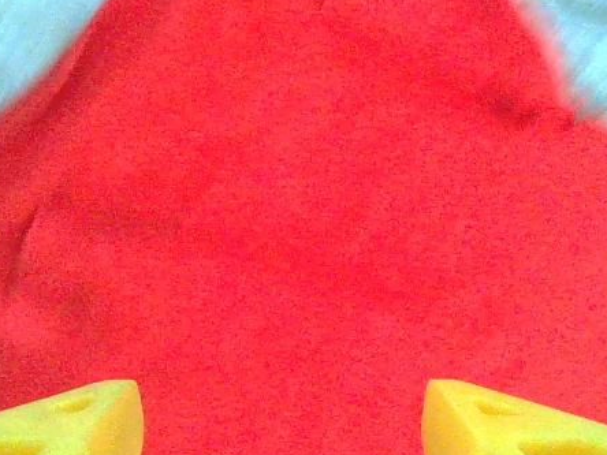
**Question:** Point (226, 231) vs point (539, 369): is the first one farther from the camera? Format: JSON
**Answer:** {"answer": false}

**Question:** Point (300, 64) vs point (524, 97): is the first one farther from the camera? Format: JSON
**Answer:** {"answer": false}

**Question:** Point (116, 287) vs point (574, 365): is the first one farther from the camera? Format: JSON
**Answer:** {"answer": false}

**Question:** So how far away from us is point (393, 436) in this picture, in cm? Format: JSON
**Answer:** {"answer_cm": 22.1}

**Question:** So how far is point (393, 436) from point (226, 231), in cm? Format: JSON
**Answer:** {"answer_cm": 10.8}

